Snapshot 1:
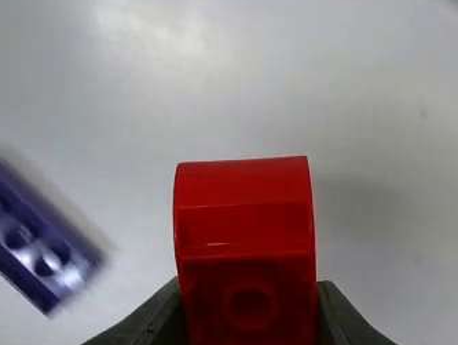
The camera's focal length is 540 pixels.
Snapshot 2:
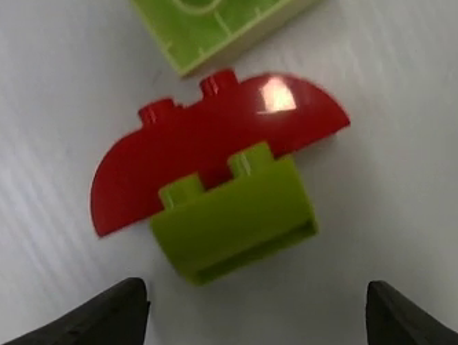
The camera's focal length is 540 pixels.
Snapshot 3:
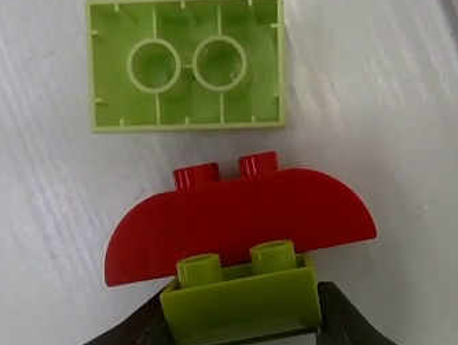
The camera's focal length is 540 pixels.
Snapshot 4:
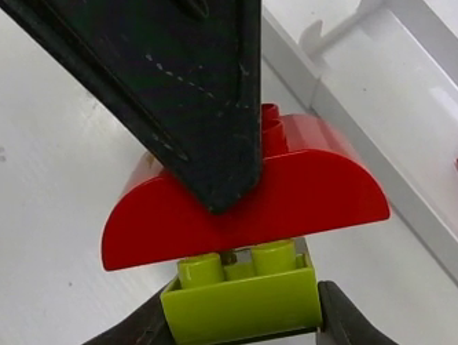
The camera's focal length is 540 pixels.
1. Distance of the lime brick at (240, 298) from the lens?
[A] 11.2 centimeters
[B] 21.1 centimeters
A
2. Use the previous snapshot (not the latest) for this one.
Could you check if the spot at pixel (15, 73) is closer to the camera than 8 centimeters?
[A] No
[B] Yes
A
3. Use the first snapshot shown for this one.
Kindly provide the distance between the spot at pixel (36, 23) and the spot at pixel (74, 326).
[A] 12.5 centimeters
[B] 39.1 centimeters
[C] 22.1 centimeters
A
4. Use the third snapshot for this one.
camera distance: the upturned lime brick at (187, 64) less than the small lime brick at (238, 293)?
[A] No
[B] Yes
A
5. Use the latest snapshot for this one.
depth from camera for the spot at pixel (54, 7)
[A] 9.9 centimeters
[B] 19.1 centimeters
A
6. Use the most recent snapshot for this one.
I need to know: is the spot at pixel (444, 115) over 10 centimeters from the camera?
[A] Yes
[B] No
A
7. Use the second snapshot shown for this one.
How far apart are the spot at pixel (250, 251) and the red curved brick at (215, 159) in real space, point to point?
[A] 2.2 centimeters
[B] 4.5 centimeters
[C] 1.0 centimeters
A
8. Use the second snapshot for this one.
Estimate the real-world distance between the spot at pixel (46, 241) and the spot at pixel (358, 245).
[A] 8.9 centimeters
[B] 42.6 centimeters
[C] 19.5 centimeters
A
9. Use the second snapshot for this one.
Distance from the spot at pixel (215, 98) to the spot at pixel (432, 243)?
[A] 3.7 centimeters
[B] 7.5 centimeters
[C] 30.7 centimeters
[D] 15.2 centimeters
B
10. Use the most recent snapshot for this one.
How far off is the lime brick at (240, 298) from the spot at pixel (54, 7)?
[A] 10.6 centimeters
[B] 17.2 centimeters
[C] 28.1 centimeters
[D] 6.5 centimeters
D
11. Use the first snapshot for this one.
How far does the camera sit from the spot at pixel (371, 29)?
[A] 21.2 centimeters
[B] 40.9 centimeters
A
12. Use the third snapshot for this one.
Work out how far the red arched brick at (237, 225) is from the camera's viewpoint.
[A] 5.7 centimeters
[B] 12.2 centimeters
B
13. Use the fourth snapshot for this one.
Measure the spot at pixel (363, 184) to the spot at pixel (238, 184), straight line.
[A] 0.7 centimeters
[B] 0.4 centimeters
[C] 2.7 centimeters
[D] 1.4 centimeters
C
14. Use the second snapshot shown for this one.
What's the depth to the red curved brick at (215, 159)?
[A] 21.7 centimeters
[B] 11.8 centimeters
B
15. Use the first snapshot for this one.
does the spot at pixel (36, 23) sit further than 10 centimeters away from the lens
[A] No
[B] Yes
B
